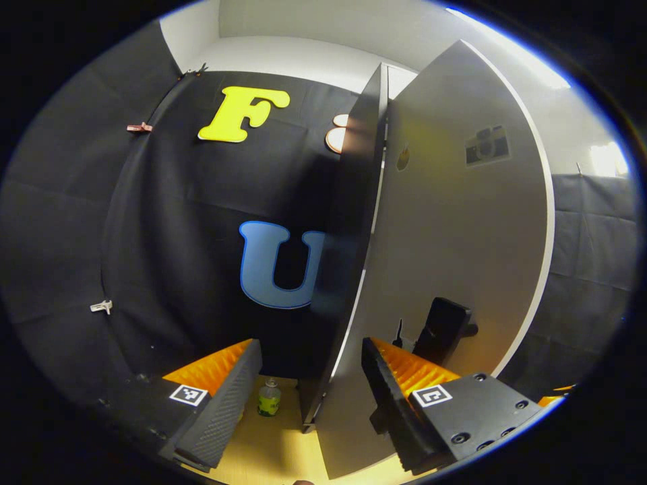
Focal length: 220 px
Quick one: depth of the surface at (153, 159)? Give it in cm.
50.4
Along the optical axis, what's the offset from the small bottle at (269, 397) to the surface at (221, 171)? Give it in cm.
18.4
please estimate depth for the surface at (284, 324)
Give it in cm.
66.4
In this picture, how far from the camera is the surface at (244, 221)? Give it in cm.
62.7
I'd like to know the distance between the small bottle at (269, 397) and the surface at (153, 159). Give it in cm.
90.4
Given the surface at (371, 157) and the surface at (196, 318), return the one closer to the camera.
surface at (371, 157)
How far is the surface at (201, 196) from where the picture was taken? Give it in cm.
58.2
